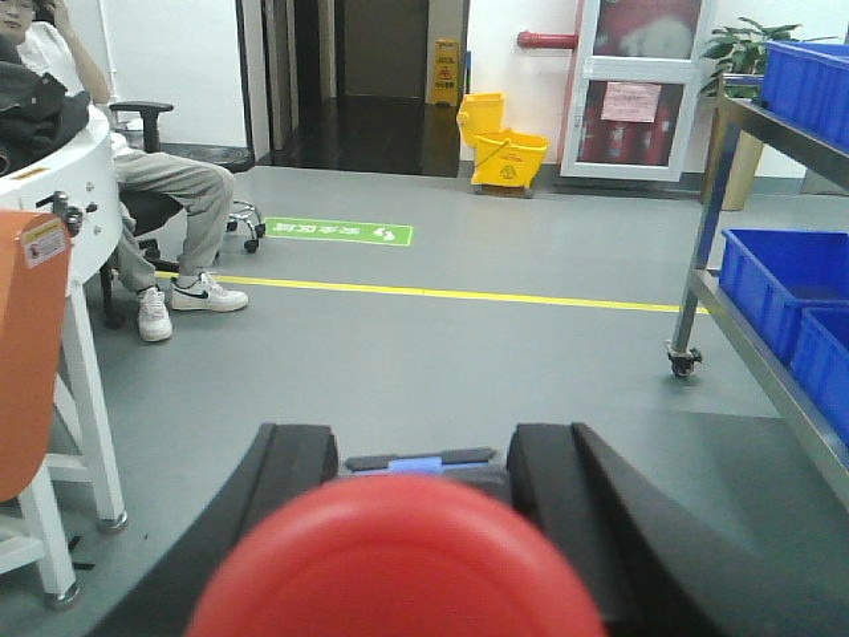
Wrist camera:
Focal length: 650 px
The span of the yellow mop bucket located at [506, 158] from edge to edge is 372mm.
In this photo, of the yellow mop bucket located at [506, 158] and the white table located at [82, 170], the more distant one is the yellow mop bucket.
